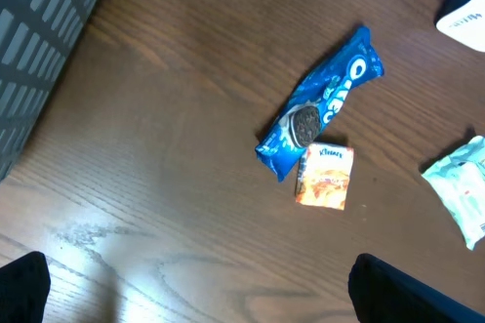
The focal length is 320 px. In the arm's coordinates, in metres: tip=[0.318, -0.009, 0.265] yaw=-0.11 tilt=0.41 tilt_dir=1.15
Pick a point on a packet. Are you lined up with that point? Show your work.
Packet: pixel (352, 68)
Going straight down, the gripper lands at: (163, 172)
Gap right in the image ≈ 0.198 m
Gap up in the image ≈ 0.117 m
Image right, in the arm's axes = (cos(yaw), sin(yaw)) = (cos(-0.11), sin(-0.11)) = (0.994, -0.110)
Image up, in the arm's axes = (-sin(yaw), cos(yaw)) = (0.110, 0.994)
Move = gap right × image right + gap up × image up = 0.198 × (0.994, -0.110) + 0.117 × (0.110, 0.994) = (0.210, 0.095) m
Target = tip + move = (0.318, -0.009) + (0.210, 0.095) = (0.528, 0.086) m
Distance to move = √(0.210² + 0.095²) = 0.230 m
Lined up (within 0.02 m)? 0.230 ≥ 0.02, so no
